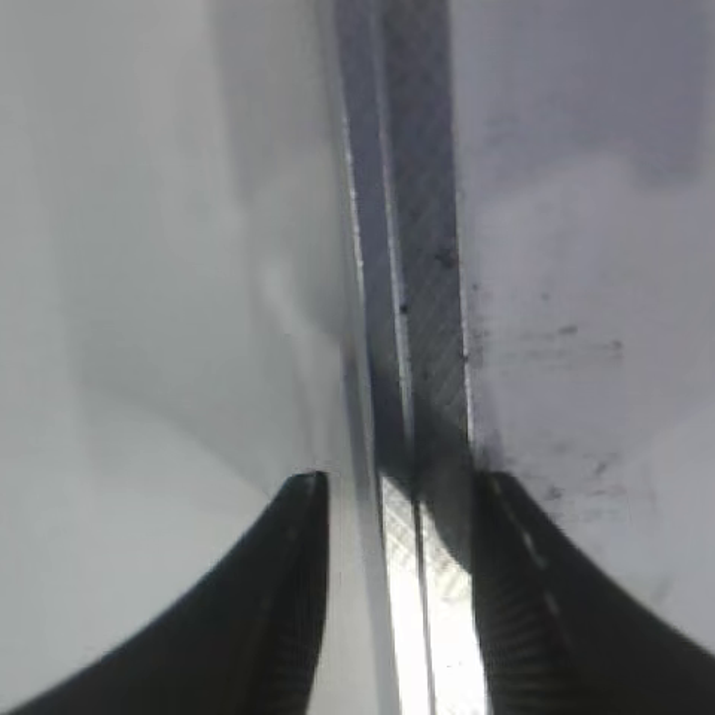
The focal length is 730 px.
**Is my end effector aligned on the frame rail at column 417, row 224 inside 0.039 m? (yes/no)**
No.

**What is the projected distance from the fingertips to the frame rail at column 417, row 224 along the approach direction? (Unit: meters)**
It's 0.006 m.

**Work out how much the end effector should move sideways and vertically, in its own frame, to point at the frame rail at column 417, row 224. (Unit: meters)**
The gripper should go 0.002 m to the right and 0.052 m up.

